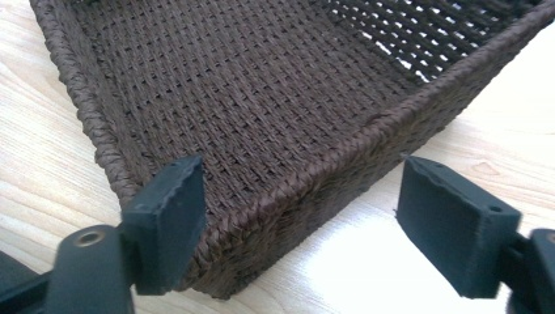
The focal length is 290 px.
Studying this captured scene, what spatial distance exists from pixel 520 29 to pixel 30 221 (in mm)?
355

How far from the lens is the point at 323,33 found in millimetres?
296

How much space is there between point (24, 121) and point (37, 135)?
0.97 inches

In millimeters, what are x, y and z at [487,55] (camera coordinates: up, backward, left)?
(55, -155, -115)

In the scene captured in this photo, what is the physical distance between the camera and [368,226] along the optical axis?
0.700 ft

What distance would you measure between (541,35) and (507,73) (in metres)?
0.077

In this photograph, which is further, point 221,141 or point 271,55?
point 271,55

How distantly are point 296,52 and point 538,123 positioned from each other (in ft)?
0.758

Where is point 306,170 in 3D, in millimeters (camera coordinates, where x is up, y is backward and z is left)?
(-6, -126, -13)

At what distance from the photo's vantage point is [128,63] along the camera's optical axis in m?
0.280

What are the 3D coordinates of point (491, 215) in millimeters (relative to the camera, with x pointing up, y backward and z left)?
(-13, -62, -47)

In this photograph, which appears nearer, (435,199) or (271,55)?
(435,199)

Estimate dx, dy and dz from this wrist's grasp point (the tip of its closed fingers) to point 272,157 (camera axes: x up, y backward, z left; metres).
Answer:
(0.006, -0.116, 0.012)

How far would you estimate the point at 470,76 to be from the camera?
15.4 cm

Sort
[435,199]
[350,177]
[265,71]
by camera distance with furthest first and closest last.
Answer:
[265,71] → [350,177] → [435,199]

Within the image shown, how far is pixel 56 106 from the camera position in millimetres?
269

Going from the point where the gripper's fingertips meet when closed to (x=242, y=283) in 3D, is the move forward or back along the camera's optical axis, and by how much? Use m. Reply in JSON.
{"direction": "forward", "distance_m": 0.066}

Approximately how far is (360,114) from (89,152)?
0.238 m

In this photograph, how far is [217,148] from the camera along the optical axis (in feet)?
0.760

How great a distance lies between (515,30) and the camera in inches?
6.37

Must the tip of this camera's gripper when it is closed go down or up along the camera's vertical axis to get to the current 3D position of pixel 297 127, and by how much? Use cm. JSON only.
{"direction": "up", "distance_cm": 3.1}

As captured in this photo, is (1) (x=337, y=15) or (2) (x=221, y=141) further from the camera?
(1) (x=337, y=15)

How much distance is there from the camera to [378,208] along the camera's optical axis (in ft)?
0.721

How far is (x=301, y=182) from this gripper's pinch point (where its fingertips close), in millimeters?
12

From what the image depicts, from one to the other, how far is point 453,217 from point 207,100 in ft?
0.732

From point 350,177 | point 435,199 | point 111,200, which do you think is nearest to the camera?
point 435,199

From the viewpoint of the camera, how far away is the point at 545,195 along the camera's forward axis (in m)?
0.223
